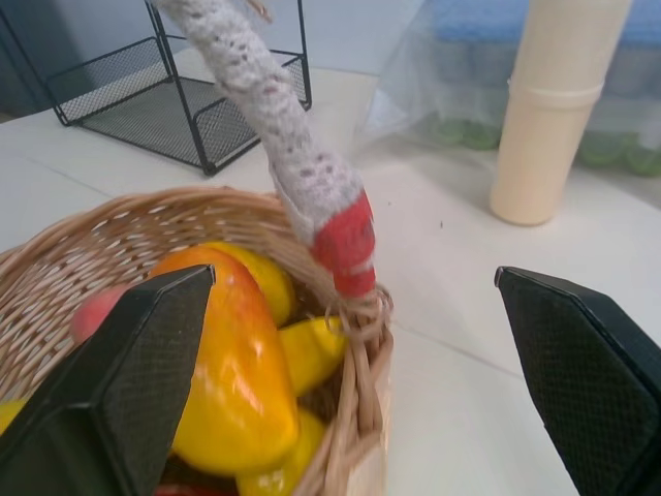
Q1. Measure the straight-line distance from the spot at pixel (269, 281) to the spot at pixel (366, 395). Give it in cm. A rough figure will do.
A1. Approximately 11 centimeters.

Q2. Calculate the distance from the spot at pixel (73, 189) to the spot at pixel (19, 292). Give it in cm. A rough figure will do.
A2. Approximately 30 centimeters.

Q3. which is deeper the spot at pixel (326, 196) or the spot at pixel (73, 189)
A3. The spot at pixel (73, 189).

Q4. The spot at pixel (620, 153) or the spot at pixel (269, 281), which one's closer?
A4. The spot at pixel (269, 281).

